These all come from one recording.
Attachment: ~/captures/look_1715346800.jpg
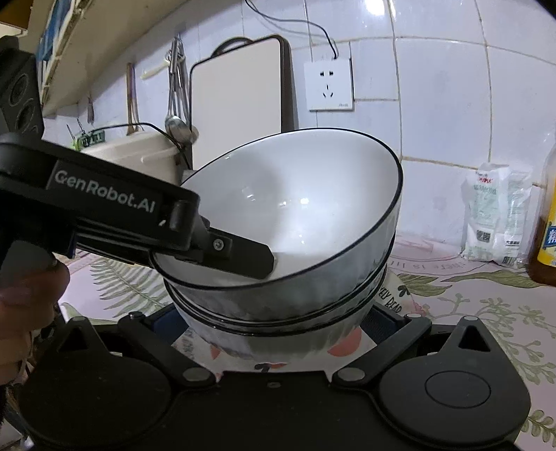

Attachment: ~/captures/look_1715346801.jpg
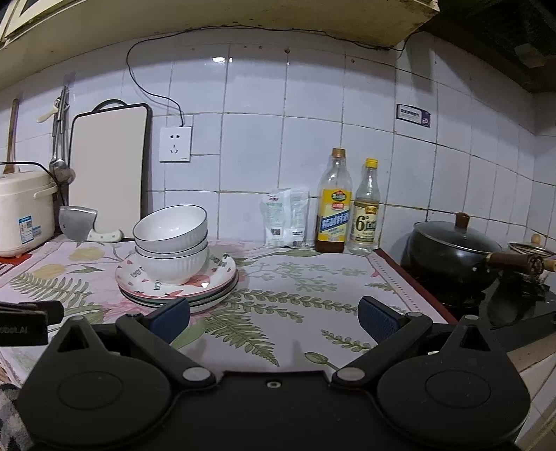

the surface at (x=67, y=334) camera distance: 6cm
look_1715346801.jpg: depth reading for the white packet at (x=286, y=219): 65cm
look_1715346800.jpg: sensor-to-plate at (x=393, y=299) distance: 21cm
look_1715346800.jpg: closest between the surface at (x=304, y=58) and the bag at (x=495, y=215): the bag at (x=495, y=215)
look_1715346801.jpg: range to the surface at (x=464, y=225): 52cm
